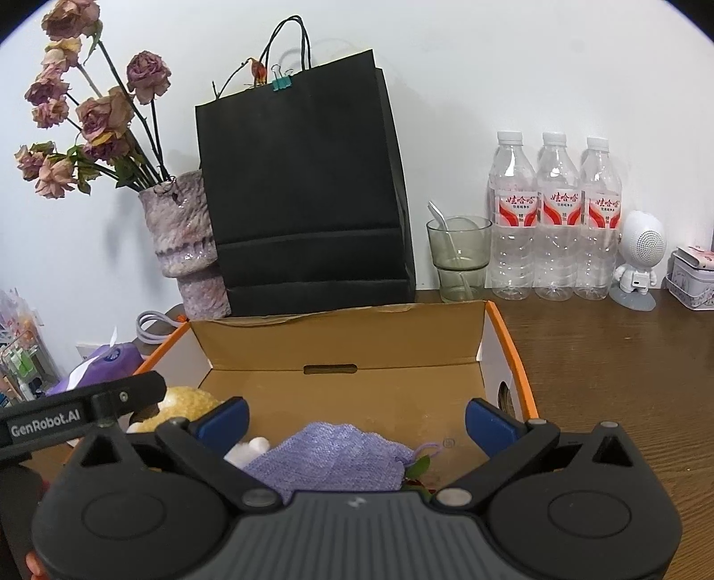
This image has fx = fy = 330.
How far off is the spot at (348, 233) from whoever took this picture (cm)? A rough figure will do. 37 centimeters
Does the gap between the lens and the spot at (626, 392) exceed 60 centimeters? No
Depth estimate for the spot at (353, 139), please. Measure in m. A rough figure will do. 0.31 meters
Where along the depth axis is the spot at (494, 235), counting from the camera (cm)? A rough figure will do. 39 centimeters
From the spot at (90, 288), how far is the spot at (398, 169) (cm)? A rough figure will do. 92 centimeters
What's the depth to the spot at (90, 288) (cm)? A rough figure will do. 74 centimeters
